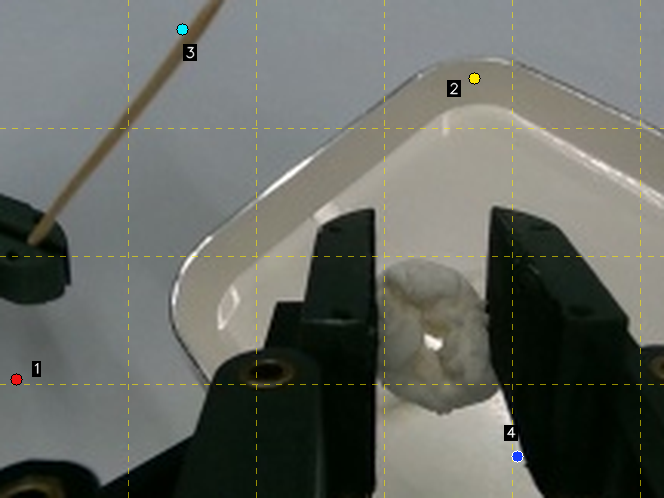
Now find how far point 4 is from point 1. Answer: Around 7.0 inches.
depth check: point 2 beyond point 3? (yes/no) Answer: No.
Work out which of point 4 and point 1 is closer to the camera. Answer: Point 4.
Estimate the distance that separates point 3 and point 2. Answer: Around 7.3 inches.
